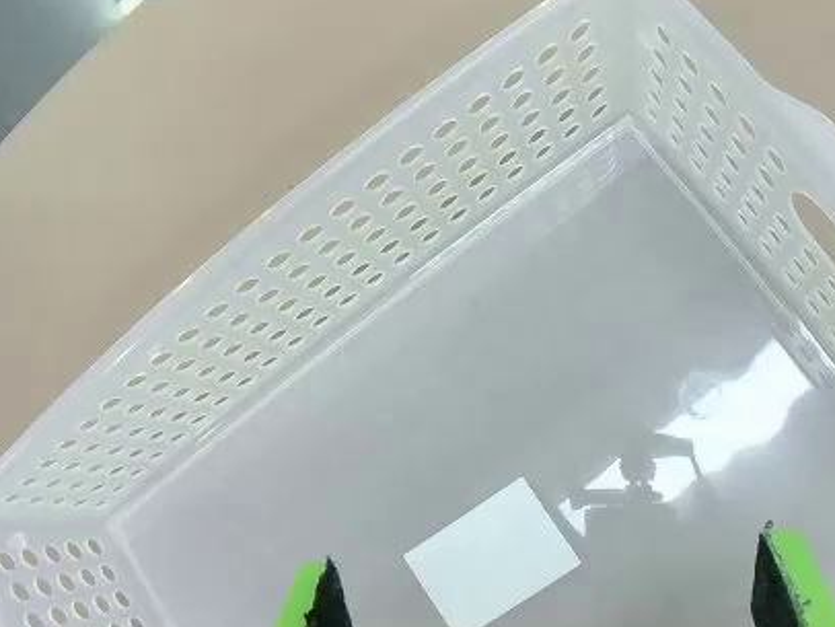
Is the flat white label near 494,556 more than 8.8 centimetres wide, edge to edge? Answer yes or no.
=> No
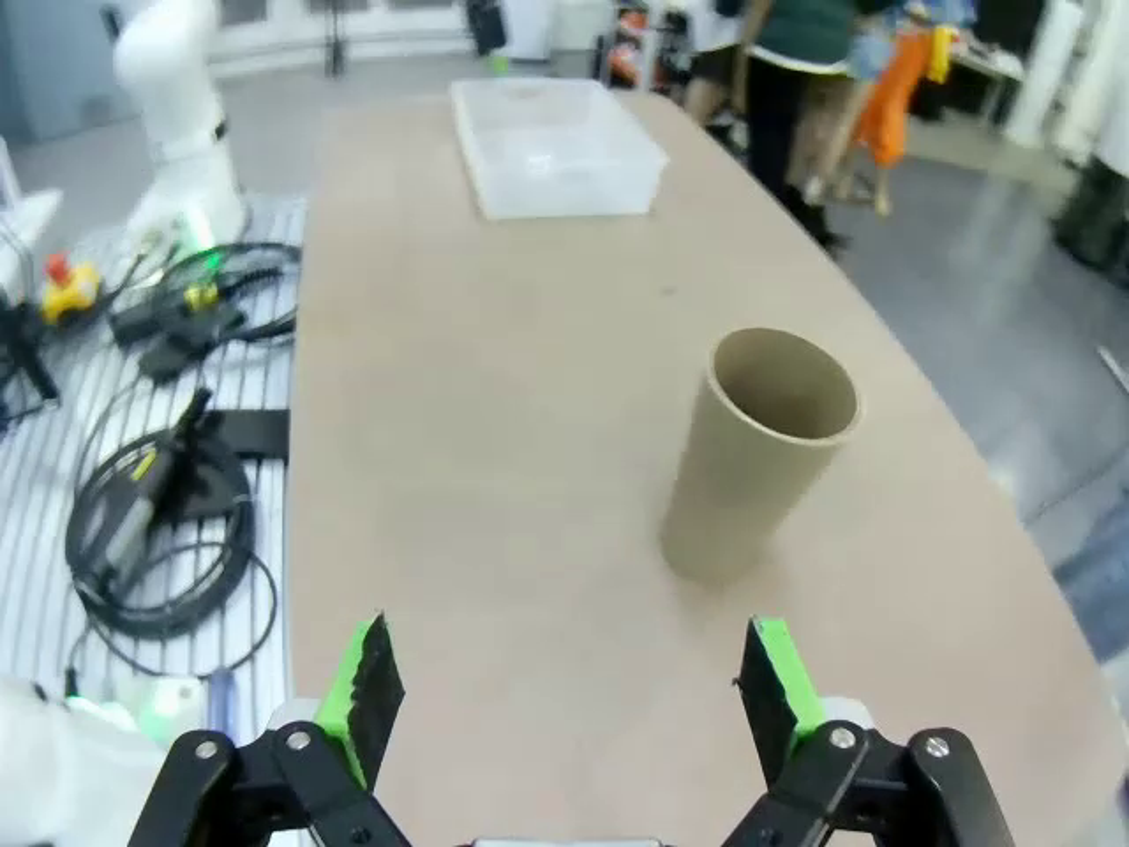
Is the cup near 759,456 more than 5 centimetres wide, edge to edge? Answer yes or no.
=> Yes
